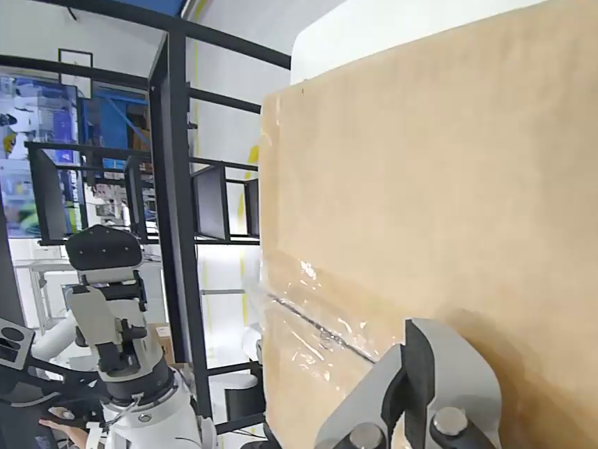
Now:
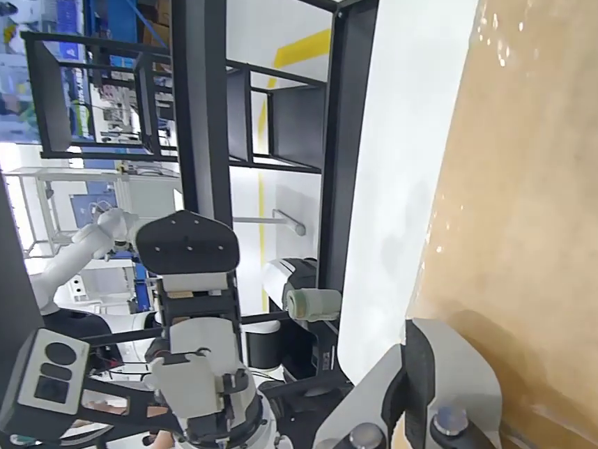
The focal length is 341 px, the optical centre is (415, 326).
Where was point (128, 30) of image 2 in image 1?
[119, 136]
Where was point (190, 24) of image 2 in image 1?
[167, 135]
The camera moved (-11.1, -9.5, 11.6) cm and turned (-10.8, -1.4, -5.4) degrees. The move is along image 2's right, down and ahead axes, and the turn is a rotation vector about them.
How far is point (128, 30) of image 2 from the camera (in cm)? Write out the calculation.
Same point in image 1: (119, 136)
Lens distortion: too large to triangulate
Depth by eye ≈ 233.1 cm
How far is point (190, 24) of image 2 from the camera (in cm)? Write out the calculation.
Same point in image 1: (167, 135)
Lens distortion: too large to triangulate
Depth by eye ≈ 56.7 cm
